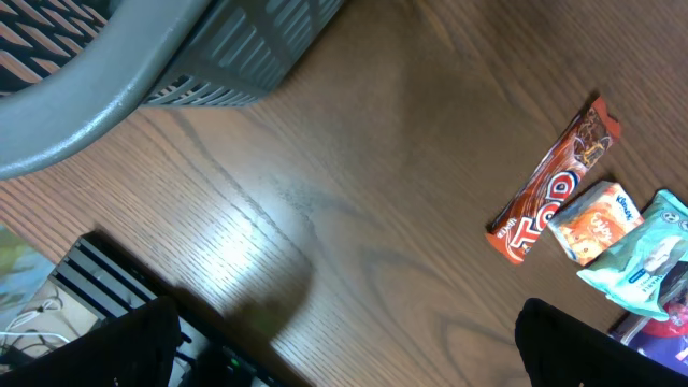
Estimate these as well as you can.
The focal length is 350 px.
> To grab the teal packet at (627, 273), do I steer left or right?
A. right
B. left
A. right
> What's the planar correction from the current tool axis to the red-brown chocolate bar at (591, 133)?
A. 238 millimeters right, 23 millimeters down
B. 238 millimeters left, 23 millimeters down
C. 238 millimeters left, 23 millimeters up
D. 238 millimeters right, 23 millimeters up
A. 238 millimeters right, 23 millimeters down
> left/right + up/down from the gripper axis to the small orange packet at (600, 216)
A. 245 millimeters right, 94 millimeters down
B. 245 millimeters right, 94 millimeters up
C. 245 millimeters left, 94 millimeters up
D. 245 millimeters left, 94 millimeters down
A. 245 millimeters right, 94 millimeters down
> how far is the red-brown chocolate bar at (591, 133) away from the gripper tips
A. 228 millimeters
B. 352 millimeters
B. 352 millimeters
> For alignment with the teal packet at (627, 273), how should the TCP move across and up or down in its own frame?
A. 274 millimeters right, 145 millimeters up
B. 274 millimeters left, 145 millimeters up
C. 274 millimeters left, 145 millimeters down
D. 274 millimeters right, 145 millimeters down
D. 274 millimeters right, 145 millimeters down
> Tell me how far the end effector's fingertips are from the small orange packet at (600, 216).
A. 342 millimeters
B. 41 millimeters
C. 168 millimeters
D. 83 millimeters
A. 342 millimeters
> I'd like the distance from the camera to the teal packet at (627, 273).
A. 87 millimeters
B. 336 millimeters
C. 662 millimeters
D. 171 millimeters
B. 336 millimeters
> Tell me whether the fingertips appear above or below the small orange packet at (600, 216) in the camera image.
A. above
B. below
B. below
